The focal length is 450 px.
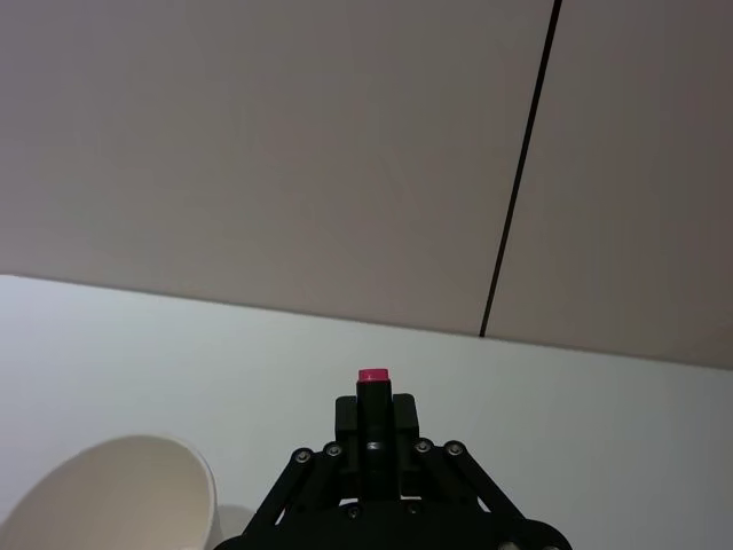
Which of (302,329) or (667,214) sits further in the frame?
(302,329)

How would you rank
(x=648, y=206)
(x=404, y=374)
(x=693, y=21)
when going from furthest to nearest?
(x=404, y=374)
(x=648, y=206)
(x=693, y=21)

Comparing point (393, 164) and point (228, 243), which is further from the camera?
point (228, 243)

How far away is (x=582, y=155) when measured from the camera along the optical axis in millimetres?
358

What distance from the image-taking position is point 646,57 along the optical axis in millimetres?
308

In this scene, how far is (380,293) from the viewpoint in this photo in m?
0.49

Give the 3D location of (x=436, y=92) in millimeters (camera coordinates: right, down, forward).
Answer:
(53, -143, 351)

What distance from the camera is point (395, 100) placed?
362 mm

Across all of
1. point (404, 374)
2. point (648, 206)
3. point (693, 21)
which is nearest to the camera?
point (693, 21)

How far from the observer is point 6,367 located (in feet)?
1.48

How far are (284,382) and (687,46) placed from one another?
42.7 centimetres

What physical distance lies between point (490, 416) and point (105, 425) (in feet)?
1.16

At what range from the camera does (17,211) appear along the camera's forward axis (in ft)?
1.71

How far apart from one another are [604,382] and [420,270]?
21.4 centimetres

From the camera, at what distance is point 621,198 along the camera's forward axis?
372mm

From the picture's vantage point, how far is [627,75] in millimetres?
317

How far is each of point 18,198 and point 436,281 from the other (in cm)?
48.2

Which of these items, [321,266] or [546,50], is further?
[321,266]

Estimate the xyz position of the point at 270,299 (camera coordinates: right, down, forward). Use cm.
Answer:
(-11.5, 2.9, 53.0)

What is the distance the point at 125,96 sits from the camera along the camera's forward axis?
1.339 ft

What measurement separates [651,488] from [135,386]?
0.48 meters

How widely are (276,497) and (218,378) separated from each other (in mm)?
344

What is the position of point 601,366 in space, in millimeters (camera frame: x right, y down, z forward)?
(240, 94, 461)
